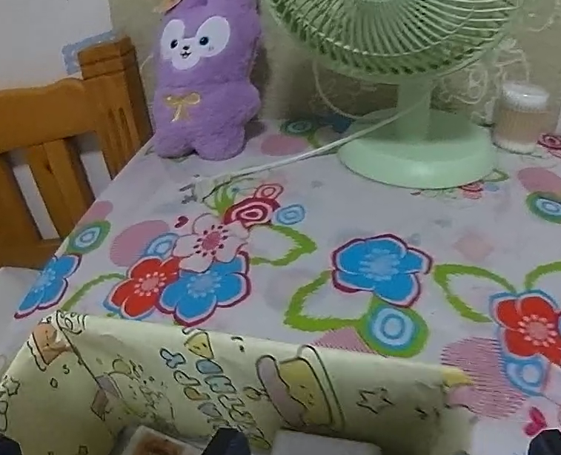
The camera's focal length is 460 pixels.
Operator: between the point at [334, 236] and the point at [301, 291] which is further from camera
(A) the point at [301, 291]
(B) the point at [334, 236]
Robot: B
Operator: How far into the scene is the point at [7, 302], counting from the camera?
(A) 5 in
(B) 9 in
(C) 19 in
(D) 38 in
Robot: C
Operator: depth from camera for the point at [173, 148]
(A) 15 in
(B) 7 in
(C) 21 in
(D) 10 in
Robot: C
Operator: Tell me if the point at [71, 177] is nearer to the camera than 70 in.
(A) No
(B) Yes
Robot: B
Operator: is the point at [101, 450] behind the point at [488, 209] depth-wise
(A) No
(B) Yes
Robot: A
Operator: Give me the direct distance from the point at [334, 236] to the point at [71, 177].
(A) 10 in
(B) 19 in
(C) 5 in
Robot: B
